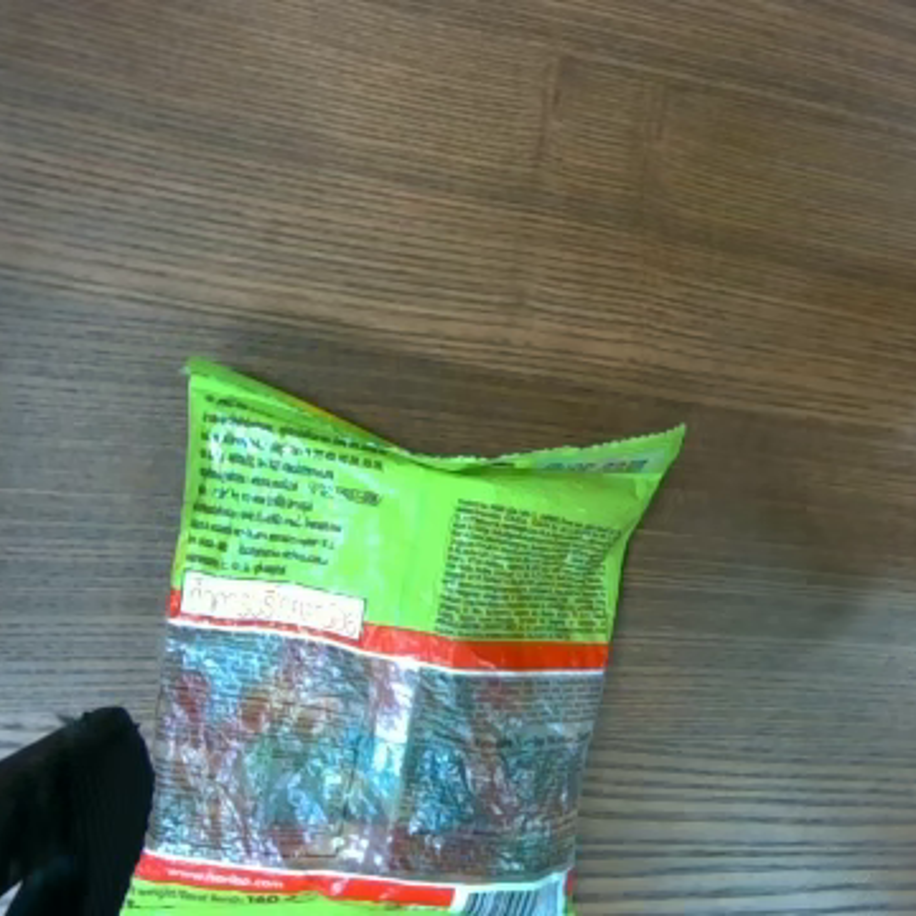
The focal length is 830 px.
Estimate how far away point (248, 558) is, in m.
0.225
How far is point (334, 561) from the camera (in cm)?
22.7
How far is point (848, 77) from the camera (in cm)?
29.1
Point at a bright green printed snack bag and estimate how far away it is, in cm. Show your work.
Location: (395, 576)
Edges: (170, 636), (602, 687)
Apparent size = √((602 - 170)² + (687 - 636)²) = 435 px
Physical size ≈ 12.6 cm
Distance from the camera = focal length · physical size / apparent size = 830 · 12.6 / 435 = 24.0 cm
